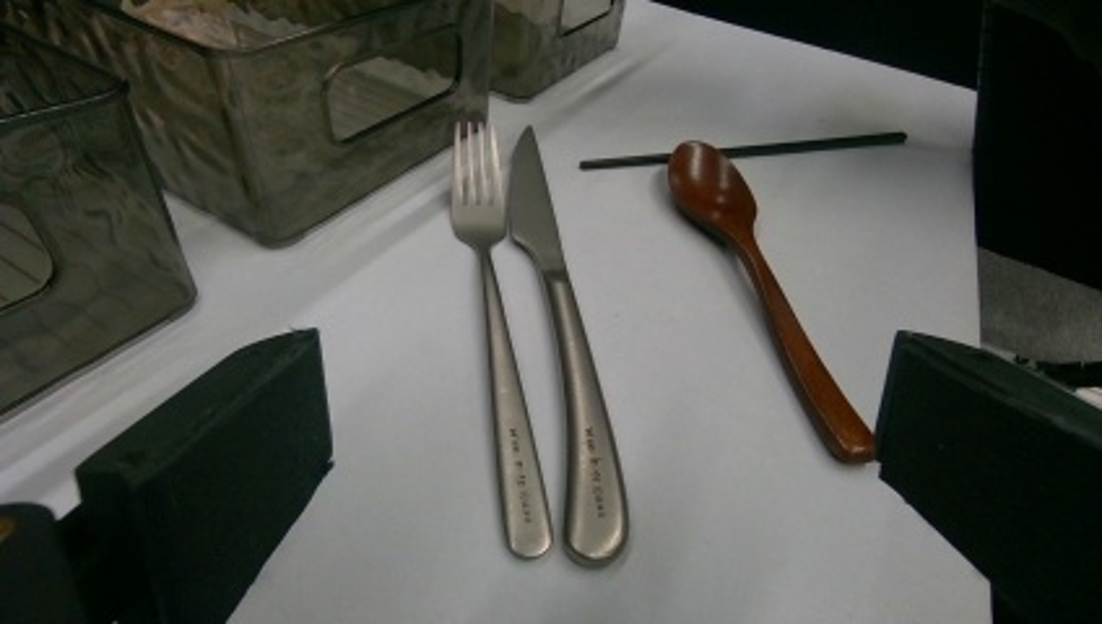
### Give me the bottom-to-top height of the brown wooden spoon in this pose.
As it sits, the brown wooden spoon is 2.0 centimeters tall.

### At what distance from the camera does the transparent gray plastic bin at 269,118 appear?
From the look of it, the transparent gray plastic bin at 269,118 is 19.2 centimeters from the camera.

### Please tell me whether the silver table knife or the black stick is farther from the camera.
In this photo, of the silver table knife and the black stick, the more distant one is the black stick.

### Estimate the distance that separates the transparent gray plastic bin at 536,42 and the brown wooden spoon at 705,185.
The brown wooden spoon at 705,185 lies at a distance from the transparent gray plastic bin at 536,42 of about 13.9 centimeters.

